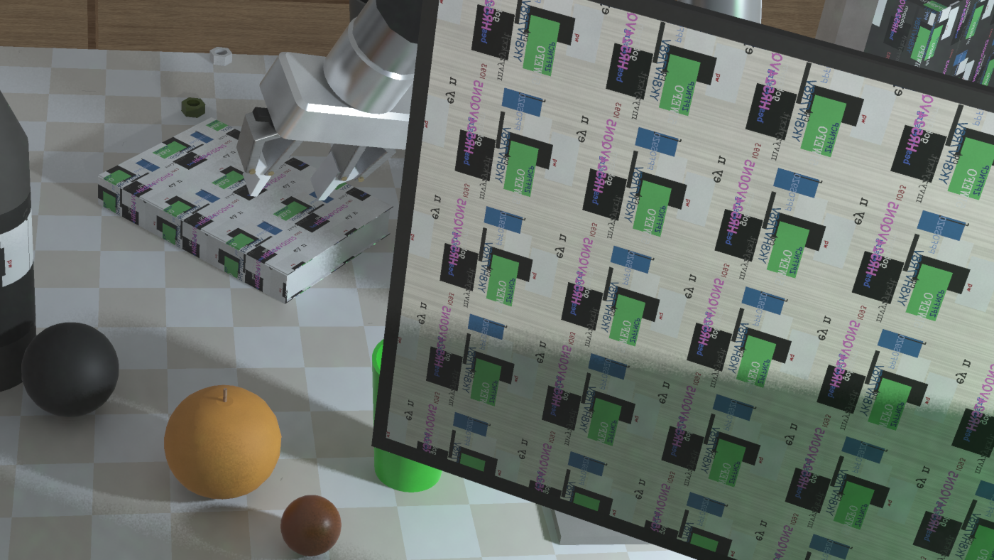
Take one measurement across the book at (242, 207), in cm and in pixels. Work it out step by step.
True size ≈ 21.1 cm
Edge pixels: (136, 155), (350, 260)
Size in the image = √((350 − 136)² + (260 − 155)²) = 238 px
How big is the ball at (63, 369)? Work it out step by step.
True size ≈ 6.5 cm
Edge pixels: (21, 369), (118, 369)
Size in the image = 118 − 21 = 97 px
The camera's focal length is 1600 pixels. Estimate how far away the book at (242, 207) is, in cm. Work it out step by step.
Depth = focal length × true size ÷ size in the image = 1600 × 21.1 ÷ 238 = 141.8 cm
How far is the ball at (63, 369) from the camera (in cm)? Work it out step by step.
Depth = focal length × true size ÷ size in the image = 1600 × 6.5 ÷ 97 = 107.2 cm
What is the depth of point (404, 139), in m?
1.131
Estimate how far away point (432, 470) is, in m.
1.114
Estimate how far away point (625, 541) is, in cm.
110.5
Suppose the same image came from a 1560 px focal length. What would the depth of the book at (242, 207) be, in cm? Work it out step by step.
Depth = focal length × true size ÷ size in the image = 1560 × 21.1 ÷ 238 = 138.3 cm
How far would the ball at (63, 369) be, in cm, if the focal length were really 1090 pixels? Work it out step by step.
Depth = focal length × true size ÷ size in the image = 1090 × 6.5 ÷ 97 = 73.0 cm
